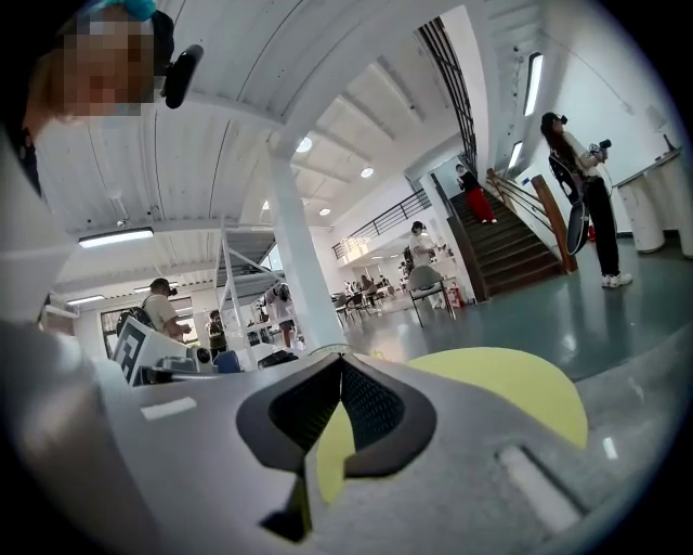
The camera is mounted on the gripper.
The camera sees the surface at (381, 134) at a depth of 5110 millimeters.
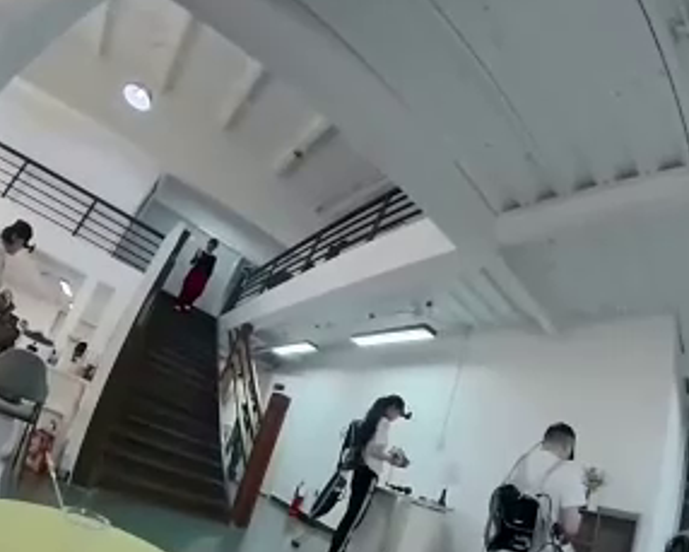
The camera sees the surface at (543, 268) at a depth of 2455 millimeters.
